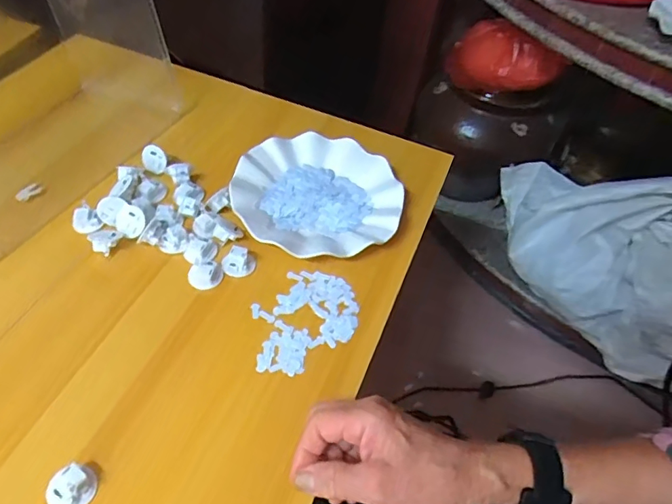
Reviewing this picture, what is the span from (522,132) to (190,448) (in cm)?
92.3

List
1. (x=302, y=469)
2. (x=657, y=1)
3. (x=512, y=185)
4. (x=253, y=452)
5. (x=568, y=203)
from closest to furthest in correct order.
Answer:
(x=302, y=469) → (x=253, y=452) → (x=657, y=1) → (x=568, y=203) → (x=512, y=185)

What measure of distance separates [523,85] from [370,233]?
0.640m

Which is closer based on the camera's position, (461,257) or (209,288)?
(209,288)

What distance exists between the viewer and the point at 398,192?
56.5 centimetres

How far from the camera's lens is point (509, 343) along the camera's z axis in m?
1.105

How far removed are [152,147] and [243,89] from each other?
0.195 metres

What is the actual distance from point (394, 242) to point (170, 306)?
0.769 feet

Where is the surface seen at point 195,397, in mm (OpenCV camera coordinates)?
(-120, 123, 422)

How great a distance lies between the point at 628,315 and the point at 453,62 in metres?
0.610

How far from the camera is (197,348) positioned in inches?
17.50

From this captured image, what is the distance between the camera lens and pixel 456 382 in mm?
1010

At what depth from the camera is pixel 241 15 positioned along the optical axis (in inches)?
25.39

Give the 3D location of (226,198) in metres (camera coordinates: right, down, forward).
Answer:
(-0.118, -0.058, 0.534)

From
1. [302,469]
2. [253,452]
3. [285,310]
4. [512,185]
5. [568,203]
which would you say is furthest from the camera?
[512,185]

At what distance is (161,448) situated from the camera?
394 millimetres

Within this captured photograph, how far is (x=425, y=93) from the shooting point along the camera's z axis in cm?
123.1

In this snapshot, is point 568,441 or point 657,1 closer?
point 657,1

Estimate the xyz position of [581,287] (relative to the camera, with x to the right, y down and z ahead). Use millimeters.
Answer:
(442, 64, 938)

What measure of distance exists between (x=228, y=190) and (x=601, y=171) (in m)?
1.118

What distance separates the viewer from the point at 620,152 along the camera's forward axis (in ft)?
4.089

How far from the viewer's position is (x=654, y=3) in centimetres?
71.7

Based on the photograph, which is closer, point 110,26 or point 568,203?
point 110,26
